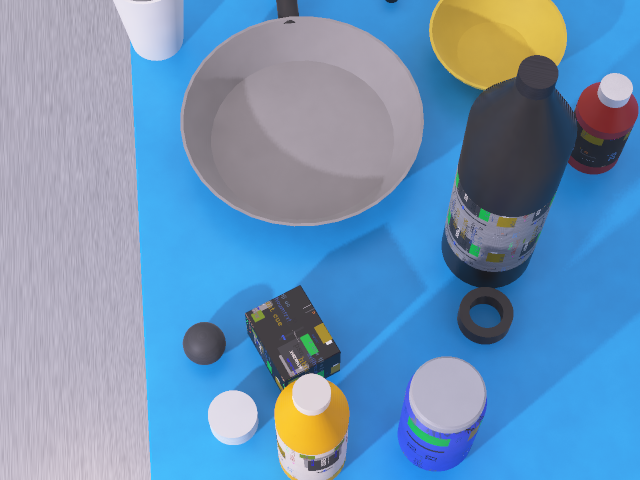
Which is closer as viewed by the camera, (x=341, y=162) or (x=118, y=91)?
(x=341, y=162)

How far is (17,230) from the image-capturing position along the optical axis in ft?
6.733

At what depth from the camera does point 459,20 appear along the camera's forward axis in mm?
1296

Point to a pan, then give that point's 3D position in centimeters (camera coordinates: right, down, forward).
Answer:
[301, 120], at (-1.9, -12.2, 125.4)

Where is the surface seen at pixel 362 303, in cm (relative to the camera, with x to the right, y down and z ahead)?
(4.1, 6.1, 117.2)

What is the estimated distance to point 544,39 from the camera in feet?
4.204

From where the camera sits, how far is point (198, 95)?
1233 mm

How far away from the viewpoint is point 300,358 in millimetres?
1092

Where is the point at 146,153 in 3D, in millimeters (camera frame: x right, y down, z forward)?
(-176, -88, 1242)

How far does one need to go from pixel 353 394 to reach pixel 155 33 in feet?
1.361

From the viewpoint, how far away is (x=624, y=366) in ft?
3.760

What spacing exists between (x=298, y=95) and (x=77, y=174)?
36.22 inches

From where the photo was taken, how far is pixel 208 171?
1.205m

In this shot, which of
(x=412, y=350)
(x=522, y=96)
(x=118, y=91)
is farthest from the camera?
(x=118, y=91)

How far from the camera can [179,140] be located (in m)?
1.248

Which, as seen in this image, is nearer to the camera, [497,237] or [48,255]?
[497,237]

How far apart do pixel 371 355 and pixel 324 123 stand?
0.830 ft

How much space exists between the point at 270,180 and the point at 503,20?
0.310 meters
